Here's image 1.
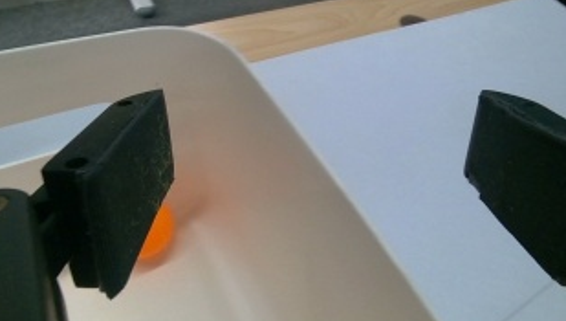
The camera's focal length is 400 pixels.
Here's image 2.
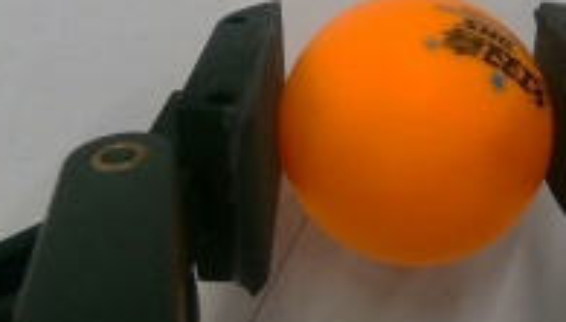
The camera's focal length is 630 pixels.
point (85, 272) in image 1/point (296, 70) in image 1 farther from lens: point (296, 70) in image 1
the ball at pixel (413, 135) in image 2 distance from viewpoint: 8.0 cm
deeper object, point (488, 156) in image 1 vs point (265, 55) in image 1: point (265, 55) in image 1
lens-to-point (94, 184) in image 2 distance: 7.4 cm
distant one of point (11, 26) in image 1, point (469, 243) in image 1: point (11, 26) in image 1
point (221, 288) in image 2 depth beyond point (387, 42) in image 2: 2.6 cm
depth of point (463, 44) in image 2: 8.2 cm
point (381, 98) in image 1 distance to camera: 39.3 cm
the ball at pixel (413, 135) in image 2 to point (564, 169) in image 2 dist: 3.0 cm
